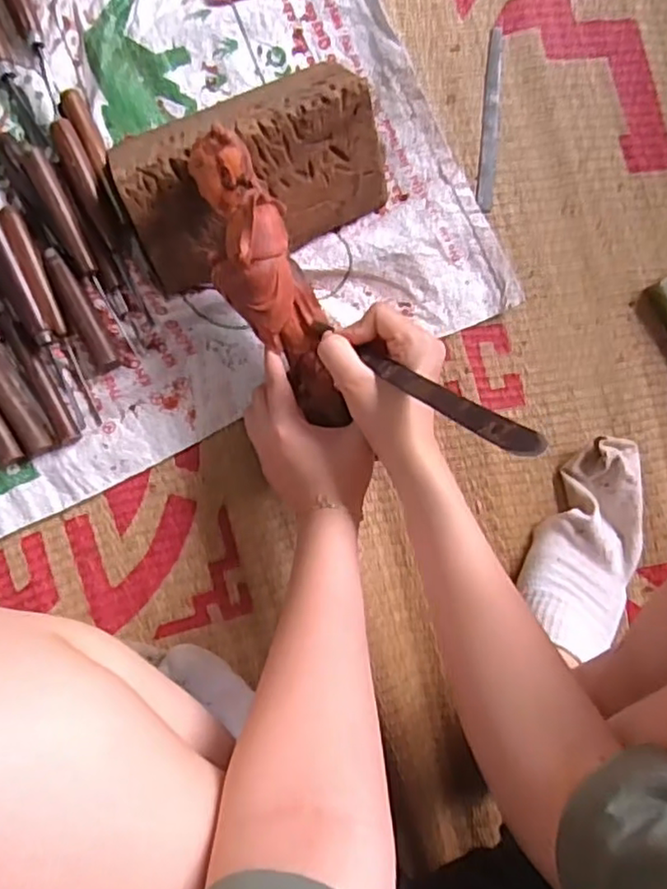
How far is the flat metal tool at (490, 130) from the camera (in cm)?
58.1
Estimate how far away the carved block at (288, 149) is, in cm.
52.2
